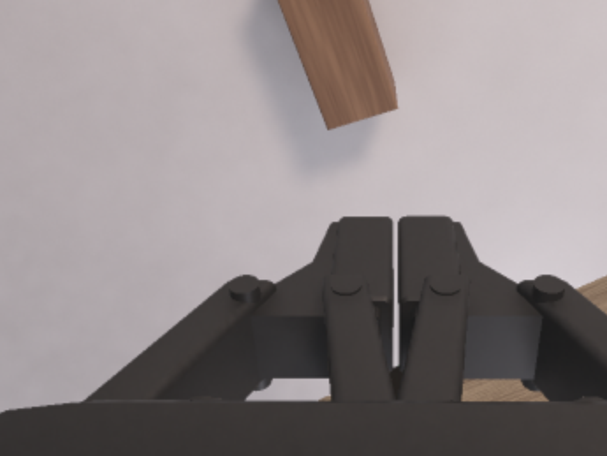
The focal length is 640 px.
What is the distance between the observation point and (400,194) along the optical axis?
0.859 ft

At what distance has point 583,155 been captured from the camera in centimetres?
24.5

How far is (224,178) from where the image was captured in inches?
10.44

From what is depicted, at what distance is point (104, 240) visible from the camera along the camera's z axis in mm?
286

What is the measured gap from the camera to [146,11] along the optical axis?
233 millimetres

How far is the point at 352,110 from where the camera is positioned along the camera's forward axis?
21.3cm

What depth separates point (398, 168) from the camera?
256 mm

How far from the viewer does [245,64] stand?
9.43 inches

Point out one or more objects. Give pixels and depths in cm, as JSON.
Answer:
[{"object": "block", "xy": [333, 25], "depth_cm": 19.9}]

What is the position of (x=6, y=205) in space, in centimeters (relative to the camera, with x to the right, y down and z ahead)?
(-12.2, -1.0, 28.1)
